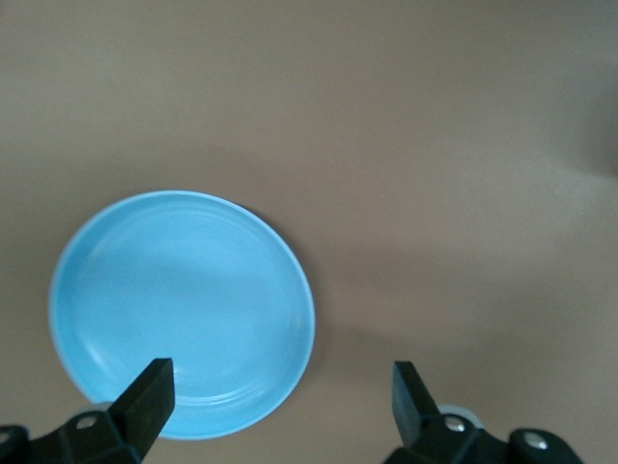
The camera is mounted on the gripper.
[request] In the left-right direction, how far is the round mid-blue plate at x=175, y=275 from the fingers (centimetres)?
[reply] 9.6 centimetres to the left to line up with the round mid-blue plate at x=175, y=275.
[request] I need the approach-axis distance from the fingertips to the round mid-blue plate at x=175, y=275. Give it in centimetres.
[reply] I'd say 13.5 centimetres.
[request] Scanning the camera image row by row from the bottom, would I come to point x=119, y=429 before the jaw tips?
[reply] Yes.
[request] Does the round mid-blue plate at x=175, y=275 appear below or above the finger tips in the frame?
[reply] The round mid-blue plate at x=175, y=275 appears above the finger tips in the frame.
